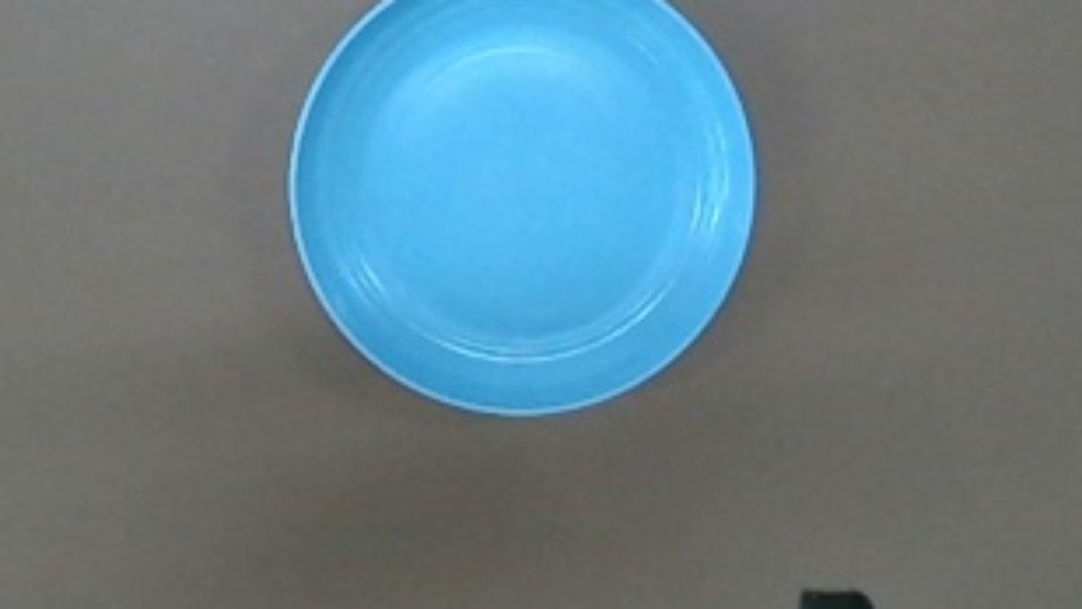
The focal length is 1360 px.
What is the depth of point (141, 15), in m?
0.589
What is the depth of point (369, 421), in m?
0.608
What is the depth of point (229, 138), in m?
0.595
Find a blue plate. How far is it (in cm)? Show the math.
Location: (519, 162)
Endpoints: (315, 289), (728, 82)
Apparent size = √((728 - 315)² + (289 - 82)²) = 462 px
Actual size ≈ 19.6 cm
Depth = focal length · actual size / apparent size = 1360 · 19.6 / 462 = 57.7 cm
